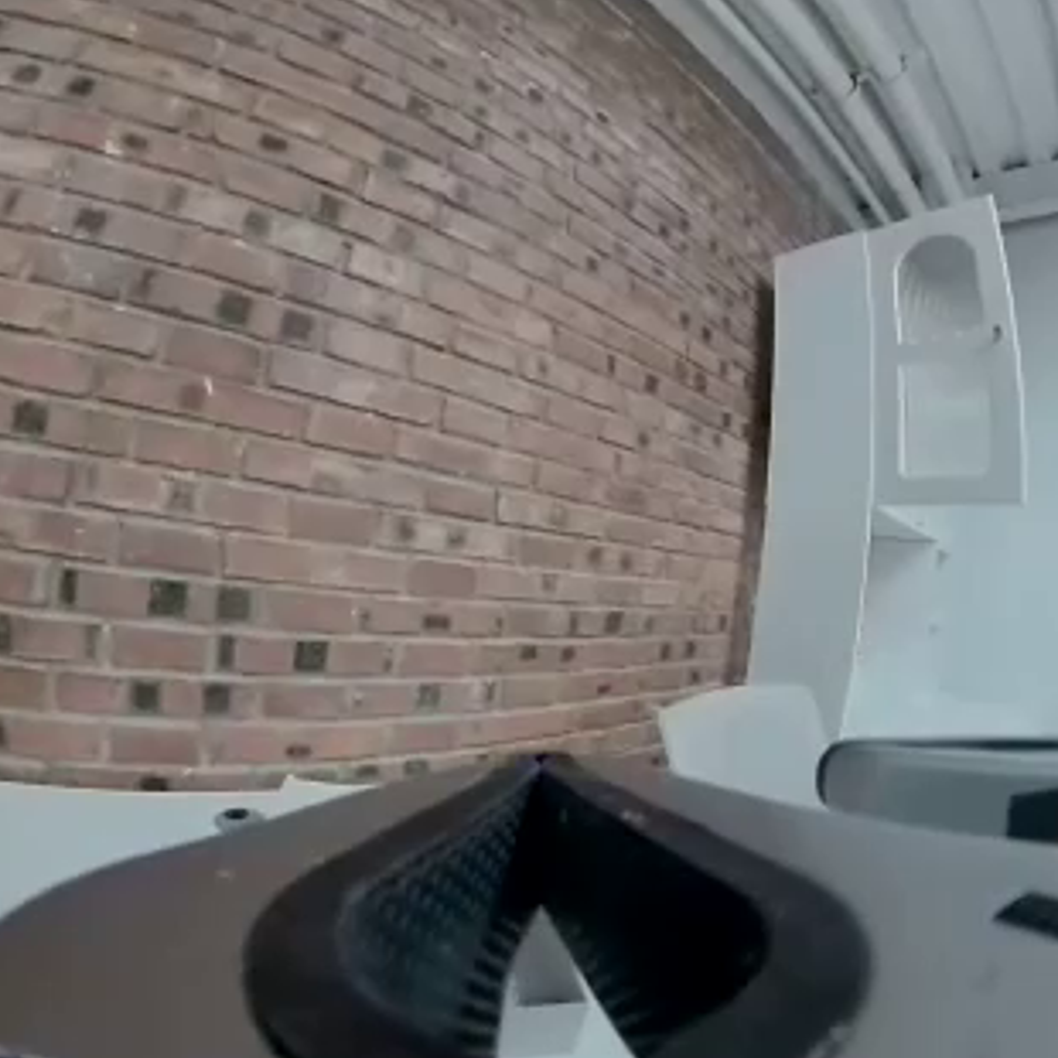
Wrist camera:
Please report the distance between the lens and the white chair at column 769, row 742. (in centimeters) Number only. 78.5
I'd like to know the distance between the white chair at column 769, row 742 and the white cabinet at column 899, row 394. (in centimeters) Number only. 73.8
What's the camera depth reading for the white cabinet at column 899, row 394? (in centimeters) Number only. 91.0
